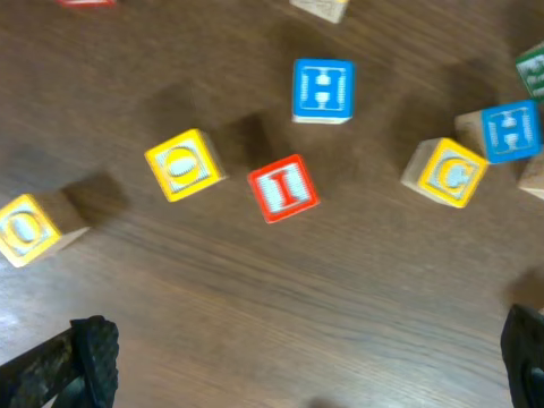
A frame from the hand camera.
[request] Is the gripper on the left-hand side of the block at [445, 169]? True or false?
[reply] true
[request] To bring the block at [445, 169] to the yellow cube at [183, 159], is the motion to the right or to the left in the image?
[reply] left
